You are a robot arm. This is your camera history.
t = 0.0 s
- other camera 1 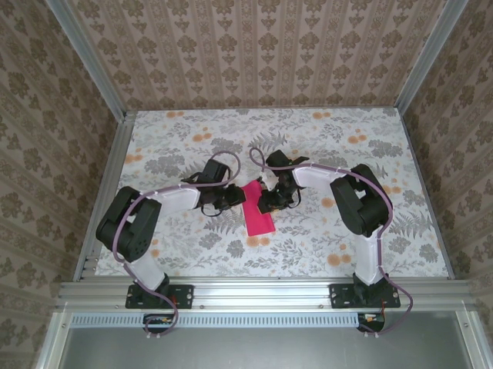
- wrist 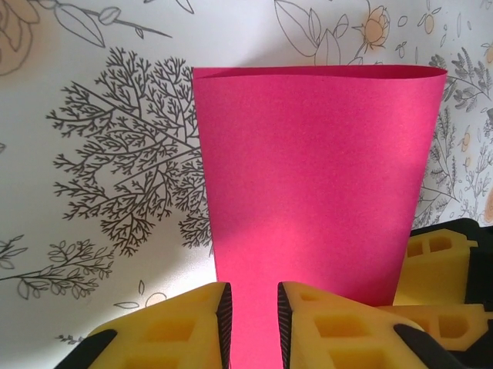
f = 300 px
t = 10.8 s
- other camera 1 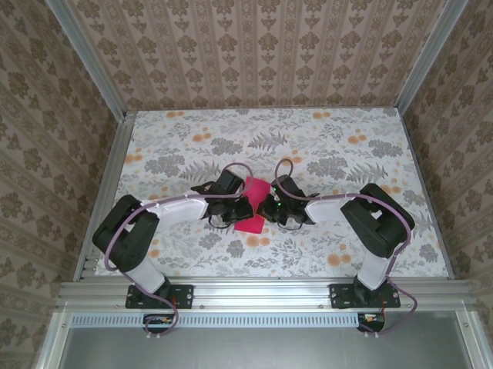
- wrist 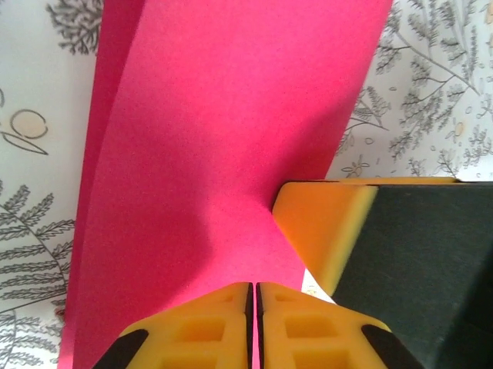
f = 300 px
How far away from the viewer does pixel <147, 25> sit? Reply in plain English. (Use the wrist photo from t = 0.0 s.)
Roughly 0.082 metres.
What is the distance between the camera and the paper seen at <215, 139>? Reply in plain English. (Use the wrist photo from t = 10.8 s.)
I'd say 0.098 metres.
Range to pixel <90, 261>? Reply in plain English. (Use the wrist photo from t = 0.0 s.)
It's roughly 0.086 metres from the lens.
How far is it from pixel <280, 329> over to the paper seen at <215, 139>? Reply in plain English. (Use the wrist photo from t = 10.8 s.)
Estimated: 0.060 metres.
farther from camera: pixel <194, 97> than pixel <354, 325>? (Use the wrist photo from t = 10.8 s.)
Yep.
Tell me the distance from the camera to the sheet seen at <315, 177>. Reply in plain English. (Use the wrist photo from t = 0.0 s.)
About 0.106 metres.
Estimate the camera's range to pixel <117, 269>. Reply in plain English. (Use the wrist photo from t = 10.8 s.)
I'd estimate 0.094 metres.
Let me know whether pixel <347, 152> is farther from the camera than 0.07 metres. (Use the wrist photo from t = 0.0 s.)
Yep.
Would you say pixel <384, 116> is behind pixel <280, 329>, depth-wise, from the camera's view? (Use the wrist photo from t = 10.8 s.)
Yep.
